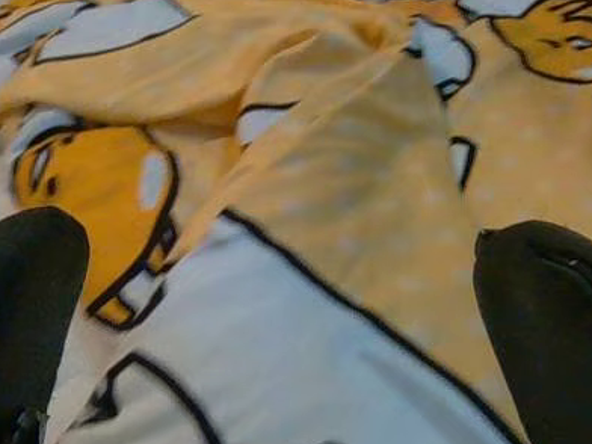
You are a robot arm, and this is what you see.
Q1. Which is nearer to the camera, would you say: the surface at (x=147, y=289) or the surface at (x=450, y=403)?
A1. The surface at (x=450, y=403).

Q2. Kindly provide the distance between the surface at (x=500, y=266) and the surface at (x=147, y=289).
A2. Approx. 226 millimeters.

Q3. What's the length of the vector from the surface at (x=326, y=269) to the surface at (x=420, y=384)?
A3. Approx. 58 millimeters.

